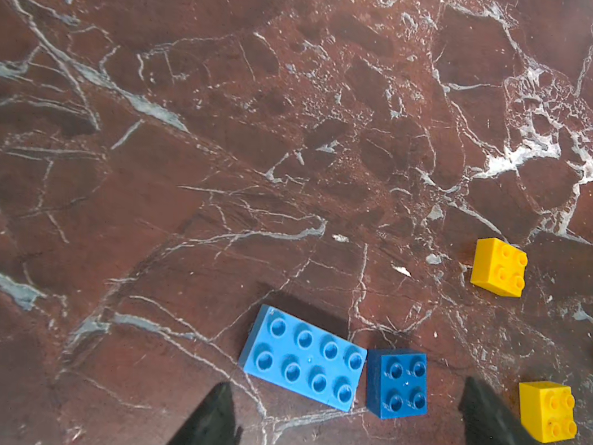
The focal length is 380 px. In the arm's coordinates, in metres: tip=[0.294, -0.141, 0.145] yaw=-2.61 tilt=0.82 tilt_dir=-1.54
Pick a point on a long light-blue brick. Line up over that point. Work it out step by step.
Long light-blue brick: at (303, 365)
Going straight down, the gripper lands at: (239, 332)
Offset right in the picture ≈ 0.030 m
Offset up in the picture ≈ -0.016 m
Picture right, in the arm's axes = (cos(yaw), sin(yaw)) = (cos(-2.61), sin(-2.61)) = (-0.862, -0.507)
Picture up, in the arm's axes = (-sin(yaw), cos(yaw)) = (0.507, -0.862)
Move = offset right × picture right + offset up × picture up = 0.030 × (-0.862, -0.507) + (-0.016) × (0.507, -0.862) = (-0.034, -0.001) m
Goal = tip + move = (0.294, -0.141) + (-0.034, -0.001) = (0.260, -0.142) m
Length of the move = √((-0.034)² + (-0.001)²) = 0.034 m
Lined up before the move (within 0.02 m)? 0.034 ≥ 0.02, so no
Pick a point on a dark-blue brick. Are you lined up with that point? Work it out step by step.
Dark-blue brick: at (395, 383)
Going straight down, the gripper lands at: (239, 332)
Offset right in the picture ≈ 0.087 m
Offset up in the picture ≈ -0.029 m
Picture right, in the arm's axes = (cos(yaw), sin(yaw)) = (cos(-2.61), sin(-2.61)) = (-0.862, -0.507)
Picture up, in the arm's axes = (-sin(yaw), cos(yaw)) = (0.507, -0.862)
Move = offset right × picture right + offset up × picture up = 0.087 × (-0.862, -0.507) + (-0.029) × (0.507, -0.862) = (-0.090, -0.019) m
Goal = tip + move = (0.294, -0.141) + (-0.090, -0.019) = (0.204, -0.160) m
Length of the move = √((-0.090)² + (-0.019)²) = 0.092 m
Lined up (within 0.02 m)? 0.092 ≥ 0.02, so no
